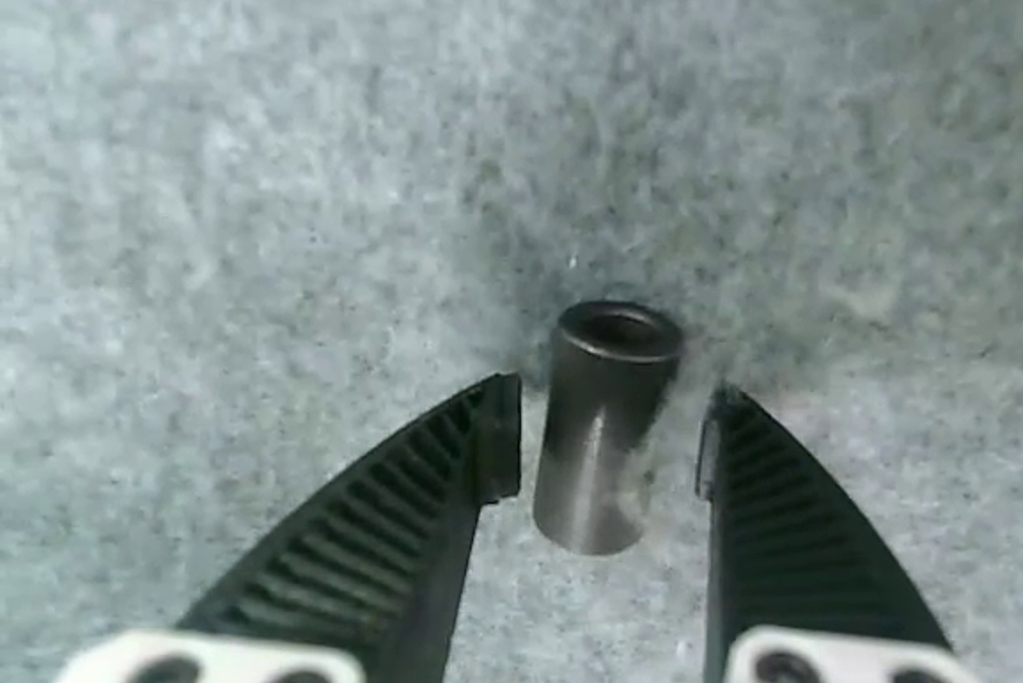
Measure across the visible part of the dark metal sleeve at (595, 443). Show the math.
Real size ≈ 3.9 cm
Edges: (571, 551), (627, 302)
Size in pixels = √((627 - 571)² + (551 - 302)²) = 255 px
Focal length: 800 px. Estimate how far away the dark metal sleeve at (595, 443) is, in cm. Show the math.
Depth = focal length × real size / size in pixels = 800 × 3.9 / 255 = 12.2 cm
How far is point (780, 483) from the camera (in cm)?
10.3
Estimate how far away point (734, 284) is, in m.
0.12
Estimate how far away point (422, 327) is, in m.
0.12
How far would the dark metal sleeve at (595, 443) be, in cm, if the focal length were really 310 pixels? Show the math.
Depth = focal length × real size / size in pixels = 310 × 3.9 / 255 = 4.7 cm
